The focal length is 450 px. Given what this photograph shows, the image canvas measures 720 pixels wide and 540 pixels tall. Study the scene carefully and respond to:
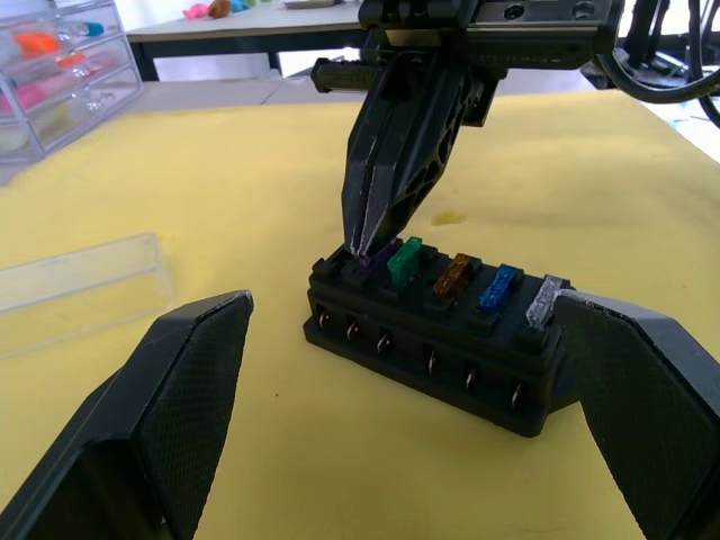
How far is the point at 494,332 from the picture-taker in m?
0.140

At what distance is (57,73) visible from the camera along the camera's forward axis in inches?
18.52

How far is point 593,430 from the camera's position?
8.5cm

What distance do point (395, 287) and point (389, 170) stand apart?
41 millimetres

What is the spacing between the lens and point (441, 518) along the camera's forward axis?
0.121 m

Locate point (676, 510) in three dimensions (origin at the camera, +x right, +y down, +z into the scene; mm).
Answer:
(46, 35, 62)

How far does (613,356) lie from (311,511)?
0.093m

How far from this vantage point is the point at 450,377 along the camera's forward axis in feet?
0.498

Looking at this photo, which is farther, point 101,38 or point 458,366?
point 101,38

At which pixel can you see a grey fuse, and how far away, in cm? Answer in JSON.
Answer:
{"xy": [542, 299], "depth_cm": 14.2}

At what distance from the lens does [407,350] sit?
0.528 ft

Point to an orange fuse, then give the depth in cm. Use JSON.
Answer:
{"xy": [452, 276], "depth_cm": 15.6}

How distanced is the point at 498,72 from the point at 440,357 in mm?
110

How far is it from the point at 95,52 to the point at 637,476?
0.663 m

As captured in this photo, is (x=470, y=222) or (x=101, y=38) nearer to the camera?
(x=470, y=222)

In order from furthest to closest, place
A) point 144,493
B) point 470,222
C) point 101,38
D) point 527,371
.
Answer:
point 101,38, point 470,222, point 527,371, point 144,493

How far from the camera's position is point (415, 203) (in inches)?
6.56

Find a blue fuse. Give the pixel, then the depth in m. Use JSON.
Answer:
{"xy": [501, 288], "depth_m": 0.149}

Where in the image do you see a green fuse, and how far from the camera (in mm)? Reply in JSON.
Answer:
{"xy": [405, 257], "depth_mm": 163}

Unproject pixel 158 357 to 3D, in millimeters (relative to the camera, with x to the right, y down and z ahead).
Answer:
(-31, 14, 68)

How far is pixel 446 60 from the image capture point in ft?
0.517

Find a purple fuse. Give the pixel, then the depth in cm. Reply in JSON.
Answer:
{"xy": [377, 262], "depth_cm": 16.9}
